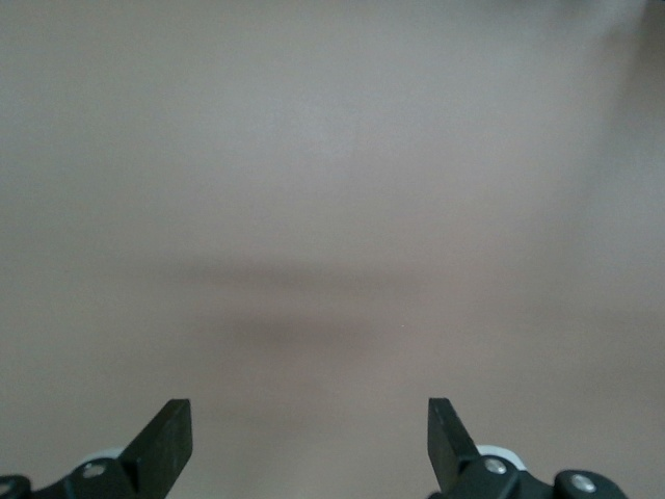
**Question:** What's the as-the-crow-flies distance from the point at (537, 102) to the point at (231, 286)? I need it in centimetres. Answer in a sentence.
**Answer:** As the crow flies, the point at (537, 102) to the point at (231, 286) is 48.9 centimetres.

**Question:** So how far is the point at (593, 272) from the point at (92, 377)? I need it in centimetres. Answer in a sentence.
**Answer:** A string stretched from the point at (593, 272) to the point at (92, 377) would measure 73.8 centimetres.

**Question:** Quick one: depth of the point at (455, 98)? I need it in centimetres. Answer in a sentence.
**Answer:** The z-distance from the camera to the point at (455, 98) is 53.7 centimetres.

